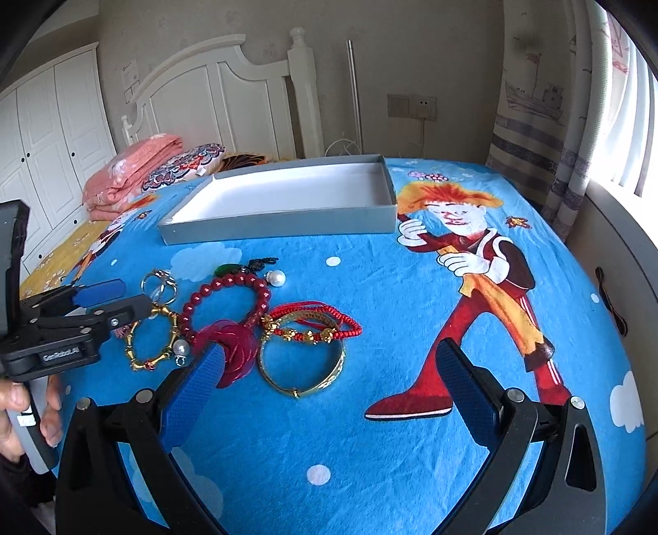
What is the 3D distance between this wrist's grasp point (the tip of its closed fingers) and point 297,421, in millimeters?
53

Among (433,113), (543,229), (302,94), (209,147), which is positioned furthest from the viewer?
(209,147)

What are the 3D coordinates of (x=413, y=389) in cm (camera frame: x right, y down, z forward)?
(4.9, 7.0, 13.3)

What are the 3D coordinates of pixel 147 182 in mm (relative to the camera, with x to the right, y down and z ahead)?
(-685, -335, 719)

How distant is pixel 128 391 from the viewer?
0.137m

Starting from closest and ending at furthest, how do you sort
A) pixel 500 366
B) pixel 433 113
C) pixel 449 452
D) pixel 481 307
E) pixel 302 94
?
1. pixel 449 452
2. pixel 500 366
3. pixel 481 307
4. pixel 433 113
5. pixel 302 94

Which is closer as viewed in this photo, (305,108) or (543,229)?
(543,229)

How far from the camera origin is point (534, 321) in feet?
0.488

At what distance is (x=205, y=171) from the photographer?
2.453ft

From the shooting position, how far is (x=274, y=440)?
11.8 cm

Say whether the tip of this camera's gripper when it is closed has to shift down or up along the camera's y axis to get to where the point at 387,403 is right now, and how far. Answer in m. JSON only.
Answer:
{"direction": "down", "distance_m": 0.038}

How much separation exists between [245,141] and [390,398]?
1.161 metres

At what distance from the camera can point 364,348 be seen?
0.158 meters

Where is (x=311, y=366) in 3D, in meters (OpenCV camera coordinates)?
(-0.012, 0.060, 0.152)

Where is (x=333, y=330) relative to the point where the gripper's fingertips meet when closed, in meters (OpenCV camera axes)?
(0.001, -0.001, 0.022)

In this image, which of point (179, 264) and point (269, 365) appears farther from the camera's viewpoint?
point (179, 264)

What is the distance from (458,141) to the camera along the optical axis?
72.9 centimetres

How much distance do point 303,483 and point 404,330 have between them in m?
0.117

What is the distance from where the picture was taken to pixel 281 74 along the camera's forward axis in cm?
72.8

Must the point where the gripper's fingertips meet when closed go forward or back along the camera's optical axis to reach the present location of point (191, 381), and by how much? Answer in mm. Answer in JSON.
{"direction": "back", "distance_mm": 54}

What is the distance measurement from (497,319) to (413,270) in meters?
0.082

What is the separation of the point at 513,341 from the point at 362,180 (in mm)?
283

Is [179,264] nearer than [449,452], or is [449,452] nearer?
[449,452]

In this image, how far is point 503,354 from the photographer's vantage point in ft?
0.448

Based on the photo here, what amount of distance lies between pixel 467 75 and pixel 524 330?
863 mm

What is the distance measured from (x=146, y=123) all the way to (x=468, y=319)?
1.850 meters

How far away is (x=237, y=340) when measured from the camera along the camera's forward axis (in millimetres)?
146
